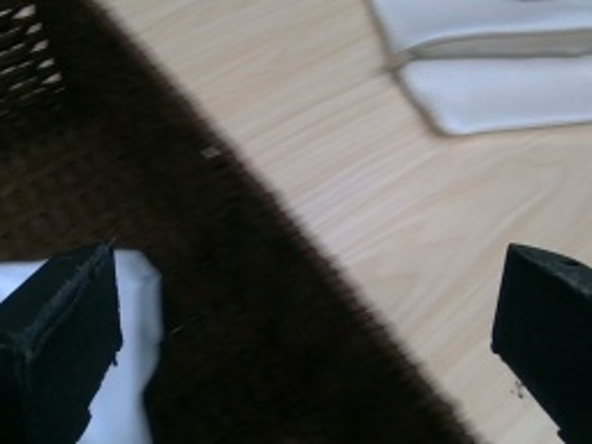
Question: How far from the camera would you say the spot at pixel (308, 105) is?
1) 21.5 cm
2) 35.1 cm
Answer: 2)

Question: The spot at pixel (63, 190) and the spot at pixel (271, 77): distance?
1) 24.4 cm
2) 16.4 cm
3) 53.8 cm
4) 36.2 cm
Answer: 2)

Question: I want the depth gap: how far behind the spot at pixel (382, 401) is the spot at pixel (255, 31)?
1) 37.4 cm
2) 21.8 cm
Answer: 2)

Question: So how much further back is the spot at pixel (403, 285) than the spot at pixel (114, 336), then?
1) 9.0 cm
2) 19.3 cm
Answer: 2)

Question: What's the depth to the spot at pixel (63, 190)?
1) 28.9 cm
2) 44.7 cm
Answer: 1)

